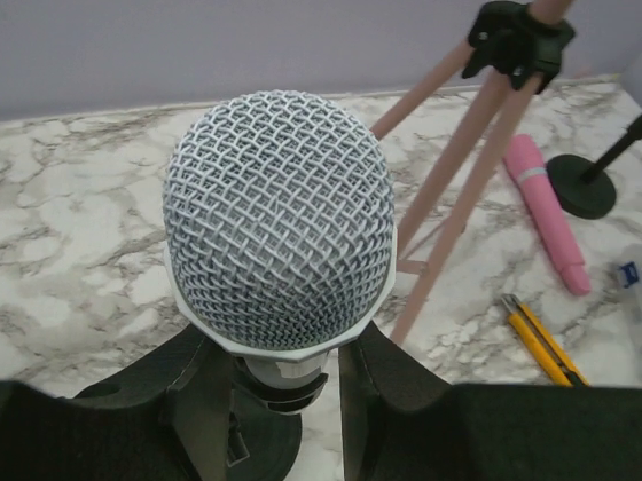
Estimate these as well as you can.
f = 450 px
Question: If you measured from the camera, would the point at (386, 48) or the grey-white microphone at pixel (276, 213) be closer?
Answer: the grey-white microphone at pixel (276, 213)

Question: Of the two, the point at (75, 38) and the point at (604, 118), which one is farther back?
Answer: the point at (604, 118)

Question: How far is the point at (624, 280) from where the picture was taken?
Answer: 21.6 inches

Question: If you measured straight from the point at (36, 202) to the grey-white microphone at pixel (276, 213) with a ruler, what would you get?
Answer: 19.8 inches

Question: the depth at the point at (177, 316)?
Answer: 17.4 inches

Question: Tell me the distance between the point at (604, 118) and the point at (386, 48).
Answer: 16.2 inches

